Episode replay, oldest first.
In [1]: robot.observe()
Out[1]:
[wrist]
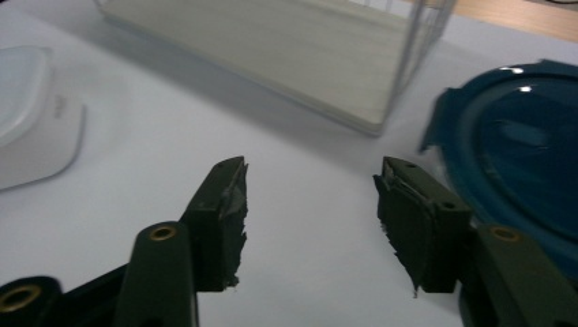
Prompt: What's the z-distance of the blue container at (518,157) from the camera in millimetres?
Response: About 170mm.

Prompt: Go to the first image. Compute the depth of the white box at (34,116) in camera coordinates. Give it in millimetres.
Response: About 225mm.

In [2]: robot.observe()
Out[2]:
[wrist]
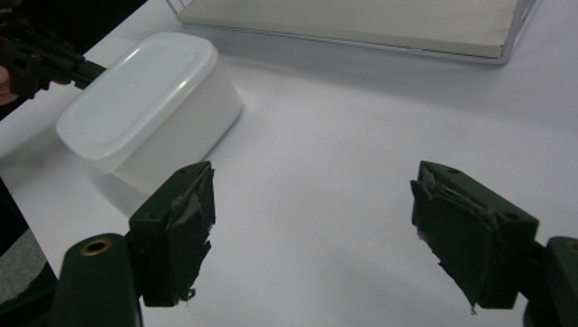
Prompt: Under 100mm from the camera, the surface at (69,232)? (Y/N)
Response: N.

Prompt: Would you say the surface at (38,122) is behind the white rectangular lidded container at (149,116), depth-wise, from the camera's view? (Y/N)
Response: Y.

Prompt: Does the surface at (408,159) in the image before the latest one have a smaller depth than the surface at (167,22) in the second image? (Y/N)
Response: Y.

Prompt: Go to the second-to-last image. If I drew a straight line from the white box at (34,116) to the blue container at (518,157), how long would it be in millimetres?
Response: About 334mm.

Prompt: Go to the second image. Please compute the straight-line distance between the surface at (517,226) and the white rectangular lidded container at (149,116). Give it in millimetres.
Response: About 200mm.

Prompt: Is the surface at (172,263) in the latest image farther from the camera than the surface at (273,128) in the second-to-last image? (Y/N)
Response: N.

